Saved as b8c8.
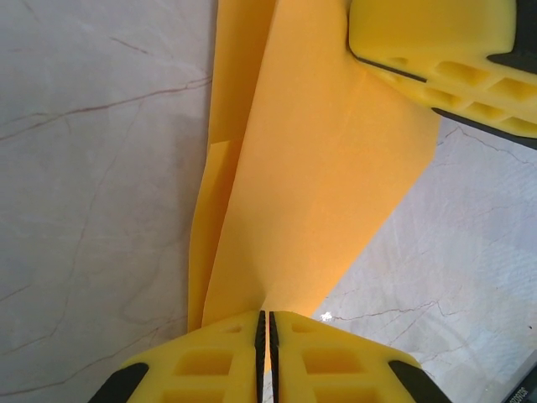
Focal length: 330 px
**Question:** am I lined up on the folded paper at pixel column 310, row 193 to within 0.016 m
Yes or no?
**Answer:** No.

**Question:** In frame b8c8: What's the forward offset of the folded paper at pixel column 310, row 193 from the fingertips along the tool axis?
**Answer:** 0.020 m.

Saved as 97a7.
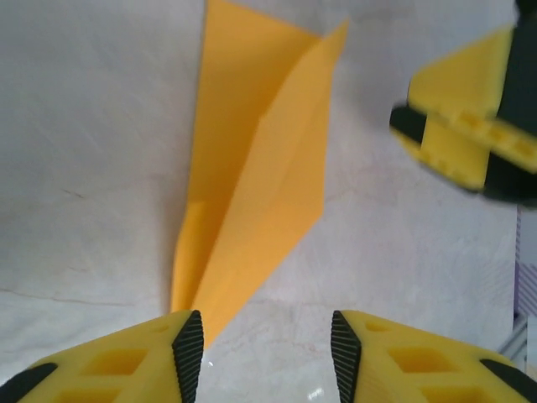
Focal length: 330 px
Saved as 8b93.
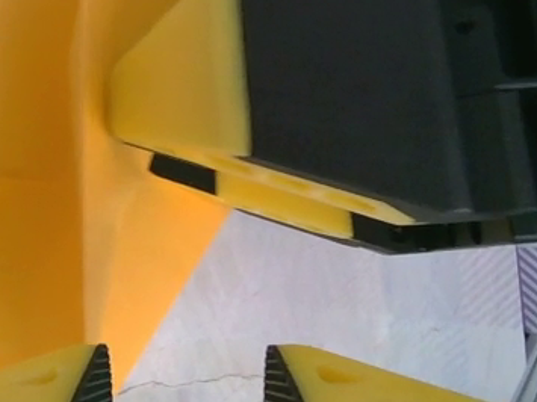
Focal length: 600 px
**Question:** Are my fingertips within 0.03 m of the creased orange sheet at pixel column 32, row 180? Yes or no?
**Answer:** No.

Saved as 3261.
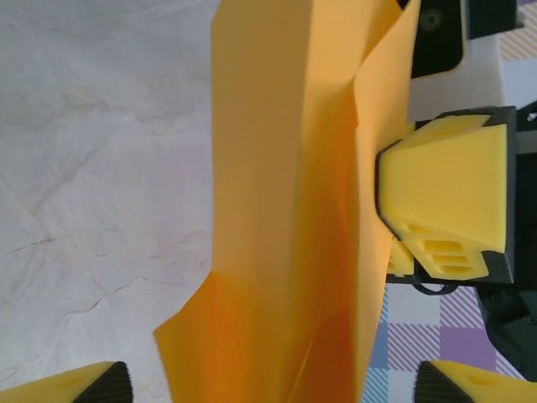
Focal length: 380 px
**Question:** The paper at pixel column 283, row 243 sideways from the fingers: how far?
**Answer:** 0.003 m right.

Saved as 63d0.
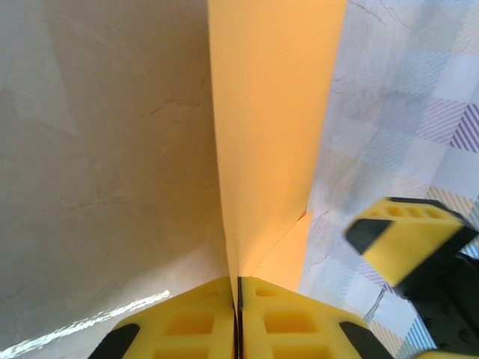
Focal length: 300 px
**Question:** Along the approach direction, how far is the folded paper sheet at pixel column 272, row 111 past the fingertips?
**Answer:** 0.039 m.

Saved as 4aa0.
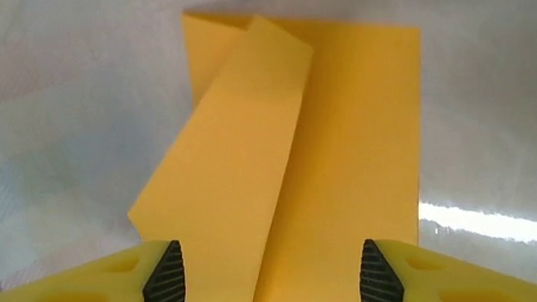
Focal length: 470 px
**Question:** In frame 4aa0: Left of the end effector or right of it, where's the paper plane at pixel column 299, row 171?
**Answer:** Right.

